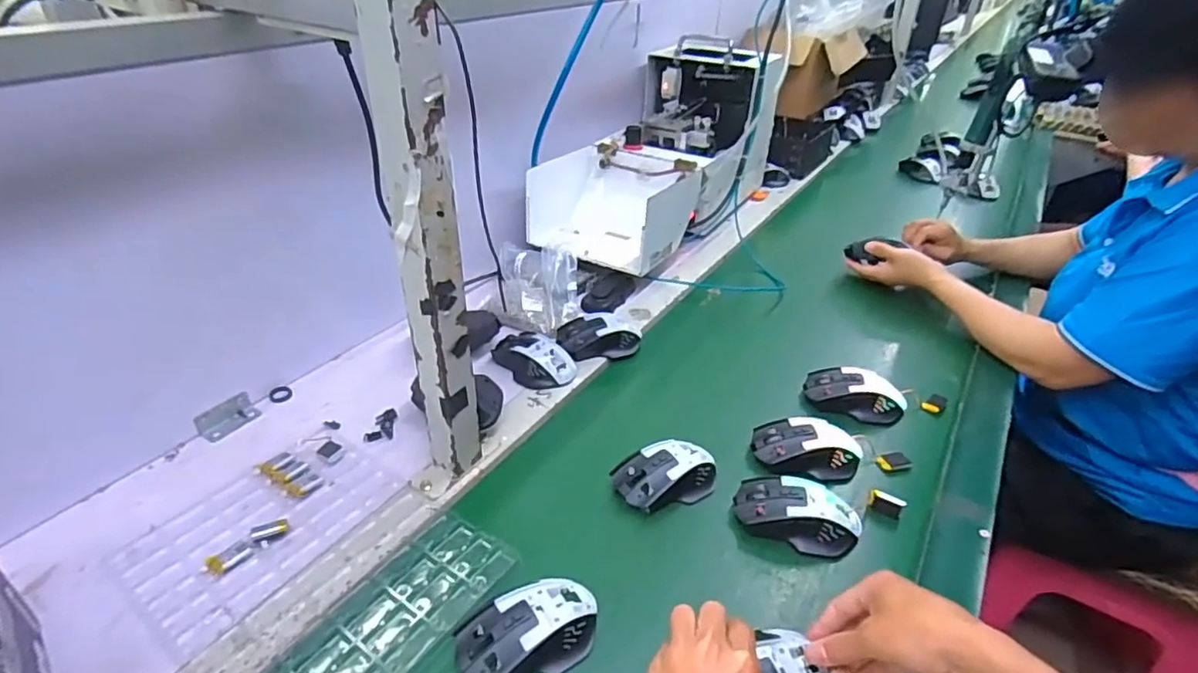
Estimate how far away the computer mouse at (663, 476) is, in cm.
63.6
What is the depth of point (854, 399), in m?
0.731
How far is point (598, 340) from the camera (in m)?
0.814
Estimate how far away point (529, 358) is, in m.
0.771
